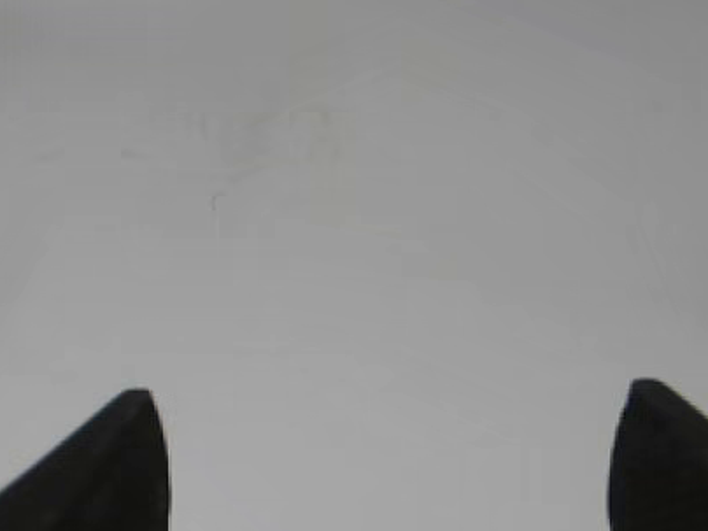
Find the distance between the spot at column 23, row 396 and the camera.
Close to 36.0 cm.
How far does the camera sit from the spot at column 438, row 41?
Roughly 51.2 cm.
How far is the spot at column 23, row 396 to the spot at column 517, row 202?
Straight line: 24.5 cm.
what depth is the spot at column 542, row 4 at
53.8 cm from the camera.
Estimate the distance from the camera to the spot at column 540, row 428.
Maybe 35.4 cm.
